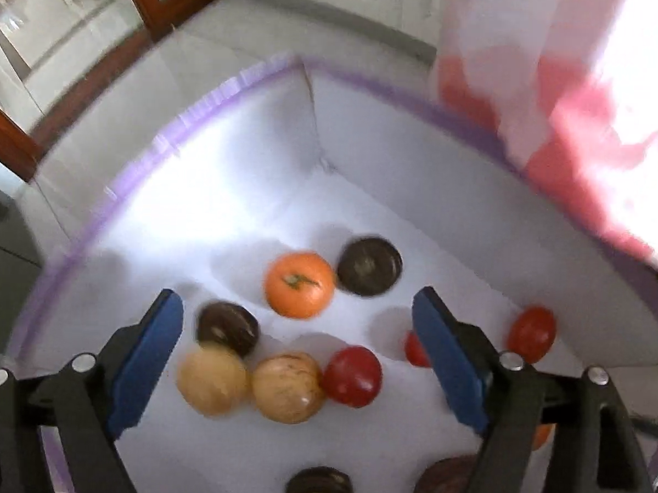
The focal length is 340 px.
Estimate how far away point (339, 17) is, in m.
0.959
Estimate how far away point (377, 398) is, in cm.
18.6
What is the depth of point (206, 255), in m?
0.235
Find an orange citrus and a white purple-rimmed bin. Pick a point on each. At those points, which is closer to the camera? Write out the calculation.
Orange citrus: pixel (299, 292), depth ≈ 19.2 cm
White purple-rimmed bin: pixel (213, 102), depth ≈ 16.5 cm
Comparison: 16.5 < 19.2
Answer: white purple-rimmed bin
